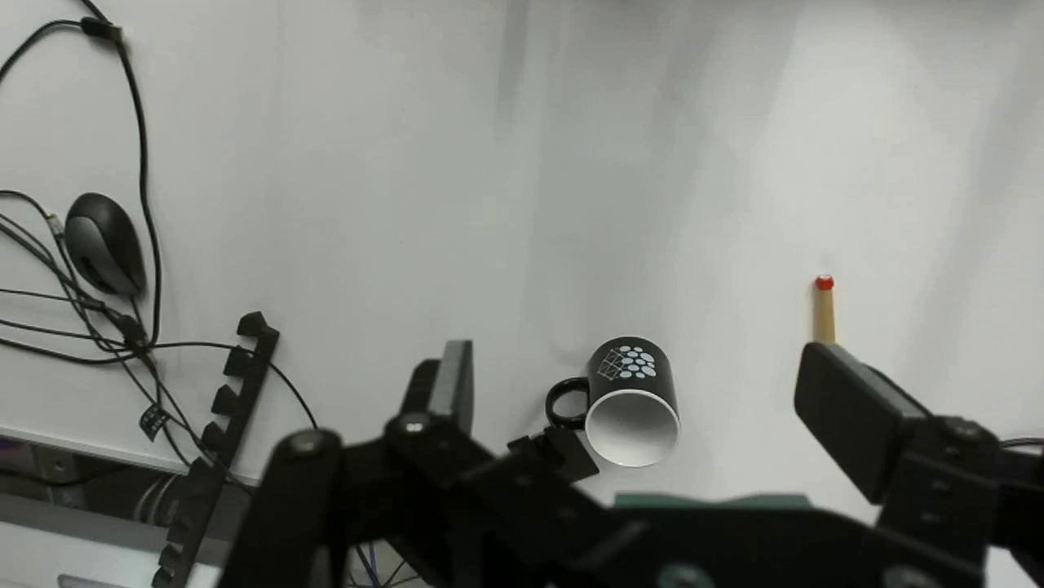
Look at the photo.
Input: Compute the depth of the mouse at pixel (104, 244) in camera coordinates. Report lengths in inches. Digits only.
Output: 24.6
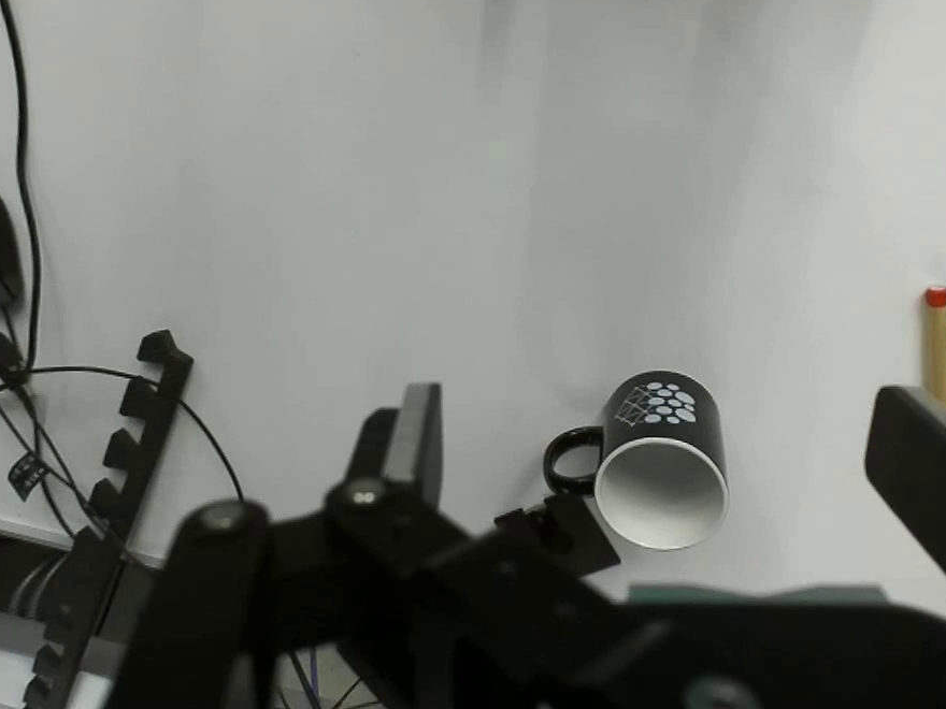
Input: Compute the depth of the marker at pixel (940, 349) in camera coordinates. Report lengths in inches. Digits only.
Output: 20.7
